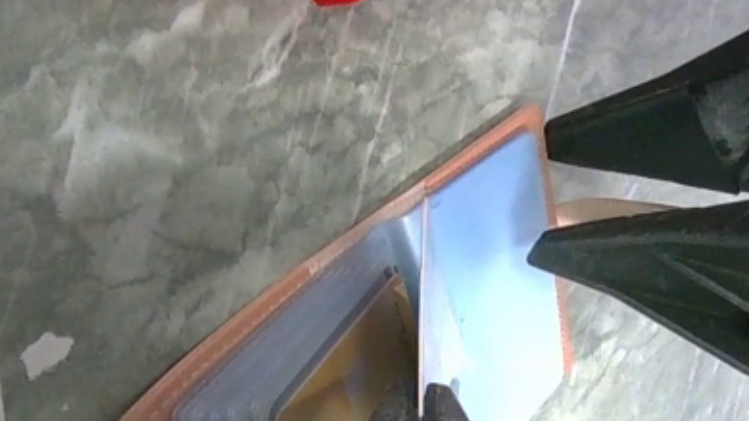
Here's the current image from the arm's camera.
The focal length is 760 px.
the open tan leather card holder located at [160, 418] side relative to gripper (left/right): left
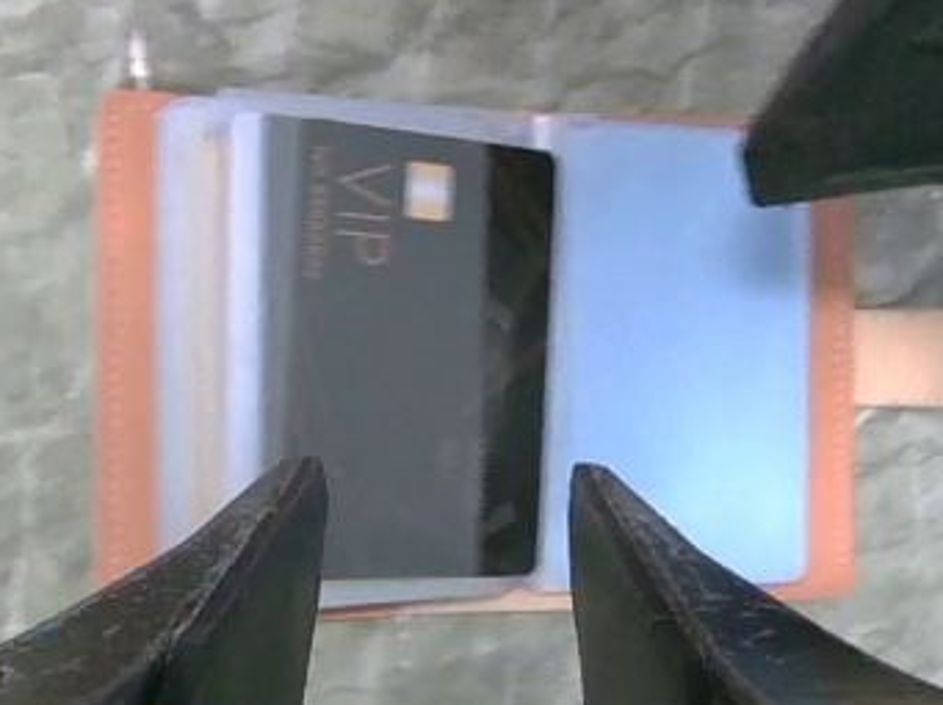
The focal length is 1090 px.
the dark card located at [402, 346] side relative to gripper (left/right): left
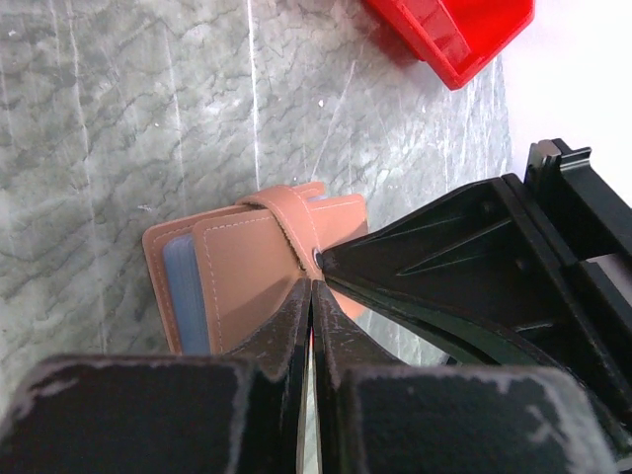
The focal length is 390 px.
the red bin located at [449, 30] side relative to gripper (left/right): right
